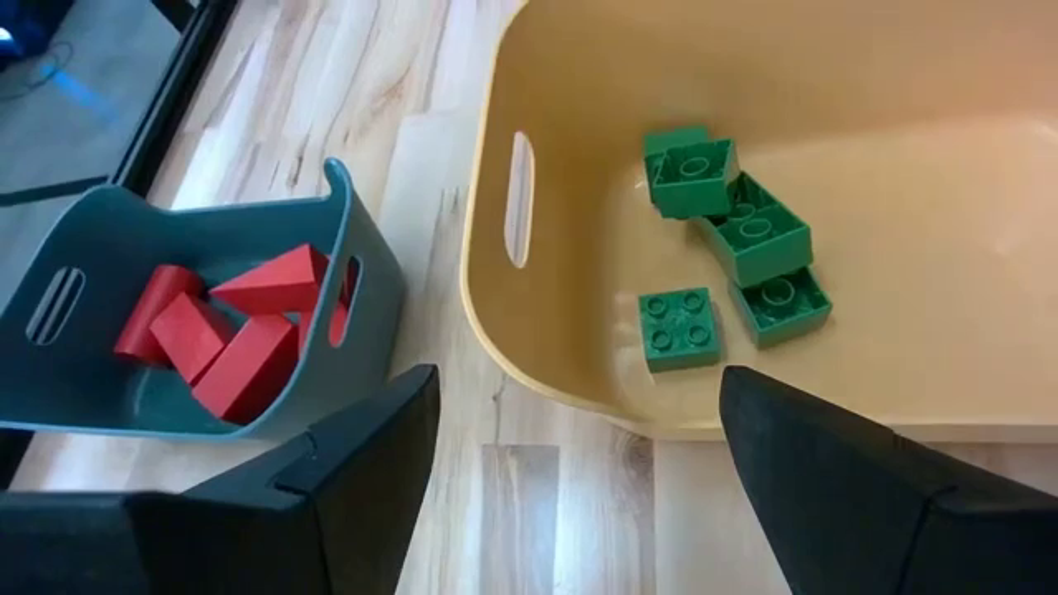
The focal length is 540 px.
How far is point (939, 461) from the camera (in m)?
0.066
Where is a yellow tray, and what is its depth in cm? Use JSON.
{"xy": [883, 101], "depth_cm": 25.9}
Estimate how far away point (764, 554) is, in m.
0.213
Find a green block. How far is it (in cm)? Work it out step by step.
Location: (681, 339)
Opposite edges: (674, 292), (685, 367)
Apparent span = sqrt((685 - 674)**2 + (367 - 292)**2) = 76 px
Real span ~ 3.5 cm
Depth = focal length * real span / apparent span = 540 * 3.5 / 76 = 24.9 cm
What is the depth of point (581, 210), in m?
0.282
